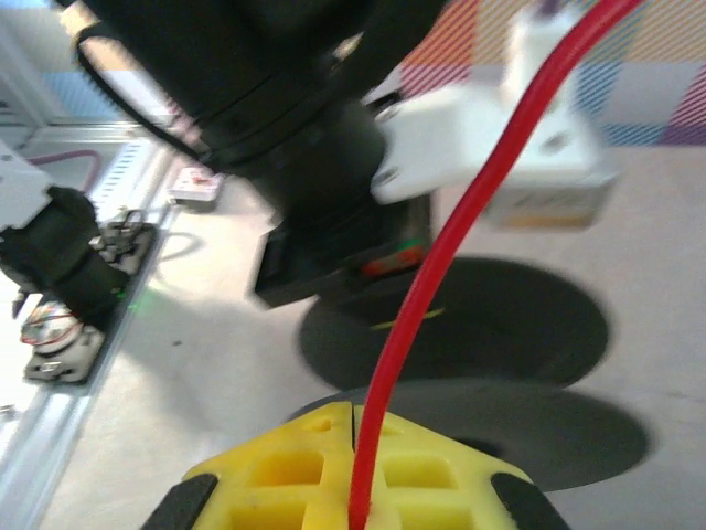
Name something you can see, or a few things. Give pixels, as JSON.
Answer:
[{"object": "red cable", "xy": [469, 209]}]

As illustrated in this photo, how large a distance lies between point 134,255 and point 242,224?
0.127m

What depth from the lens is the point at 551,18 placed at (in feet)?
0.487

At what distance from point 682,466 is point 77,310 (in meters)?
0.552

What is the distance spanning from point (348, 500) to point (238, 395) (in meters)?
0.361

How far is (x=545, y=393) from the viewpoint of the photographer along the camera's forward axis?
18.3 centimetres

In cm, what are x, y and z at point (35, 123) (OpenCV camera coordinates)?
(-48.3, -22.2, 66.4)

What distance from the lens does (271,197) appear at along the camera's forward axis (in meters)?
0.159

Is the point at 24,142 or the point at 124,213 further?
the point at 24,142

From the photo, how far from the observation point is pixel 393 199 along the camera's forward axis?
157 mm

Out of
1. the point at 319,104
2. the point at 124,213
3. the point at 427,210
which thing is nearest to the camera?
the point at 319,104

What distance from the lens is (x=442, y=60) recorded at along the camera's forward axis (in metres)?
0.534

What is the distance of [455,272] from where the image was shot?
0.217m

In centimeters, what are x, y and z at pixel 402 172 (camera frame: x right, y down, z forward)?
(1.9, -3.4, 15.6)

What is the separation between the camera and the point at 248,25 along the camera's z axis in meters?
0.118

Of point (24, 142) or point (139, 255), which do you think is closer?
point (139, 255)

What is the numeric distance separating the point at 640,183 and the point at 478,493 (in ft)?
1.808

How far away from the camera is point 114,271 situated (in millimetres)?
457
